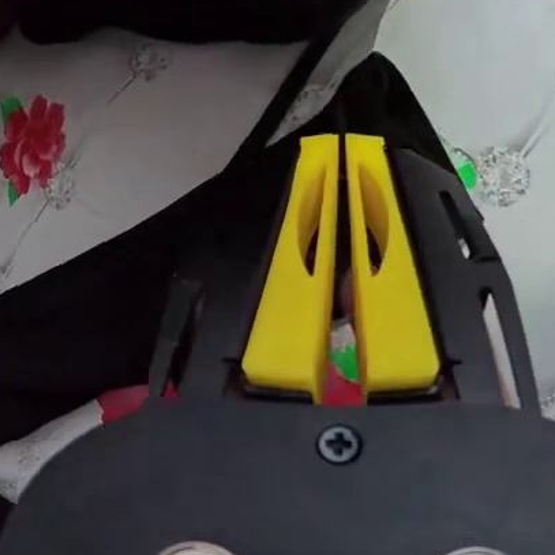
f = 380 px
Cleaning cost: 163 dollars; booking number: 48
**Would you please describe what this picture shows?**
A black gripper with two yellow fingers is held over black fabric lying on a pale surface patterned with red flowers.

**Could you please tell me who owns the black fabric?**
I can't tell from the photo.

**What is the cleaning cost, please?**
163 dollars

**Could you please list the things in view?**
Gripper with yellow fingers, black fabric, floral-patterned surface

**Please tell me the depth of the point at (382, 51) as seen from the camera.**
17.5 centimeters

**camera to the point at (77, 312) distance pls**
24.7 centimeters

